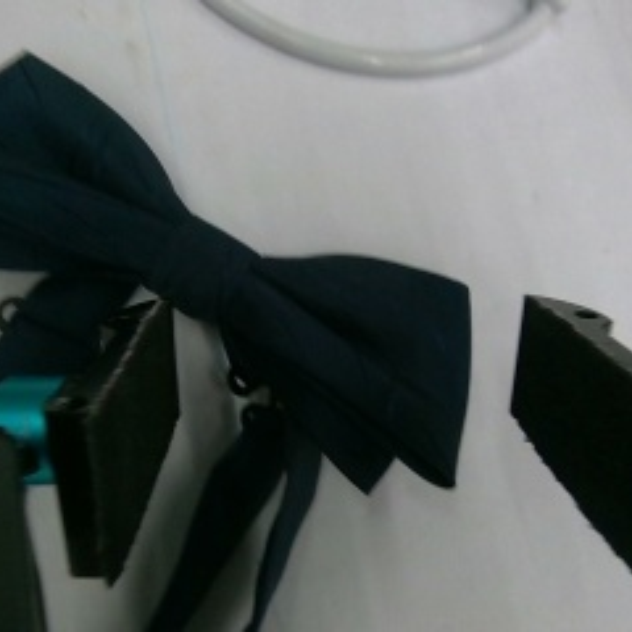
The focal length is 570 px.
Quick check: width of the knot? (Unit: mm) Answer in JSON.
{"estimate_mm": 16}
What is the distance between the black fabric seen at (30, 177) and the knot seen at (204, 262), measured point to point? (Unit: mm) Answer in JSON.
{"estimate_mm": 36}
